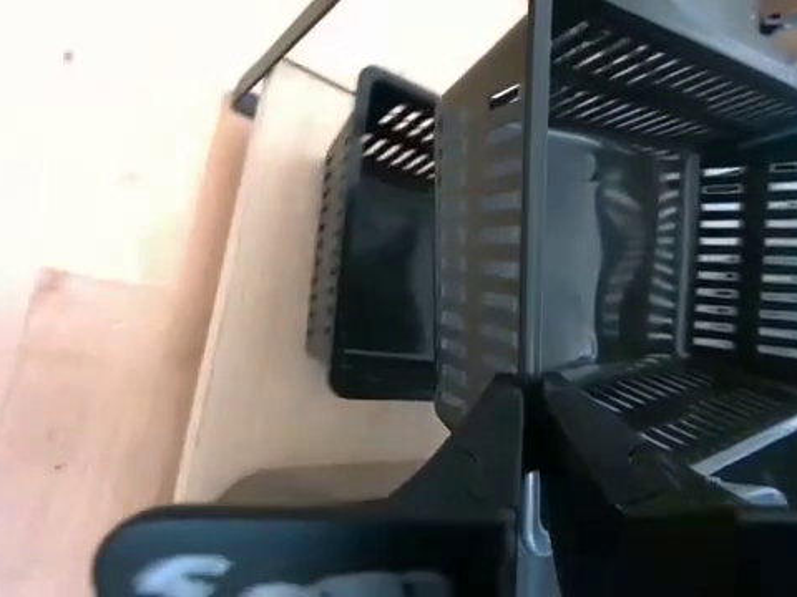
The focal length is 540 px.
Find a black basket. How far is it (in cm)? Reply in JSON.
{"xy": [371, 325], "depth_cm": 23.2}
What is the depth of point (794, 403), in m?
0.220
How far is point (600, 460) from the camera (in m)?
0.068
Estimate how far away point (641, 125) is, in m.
0.217
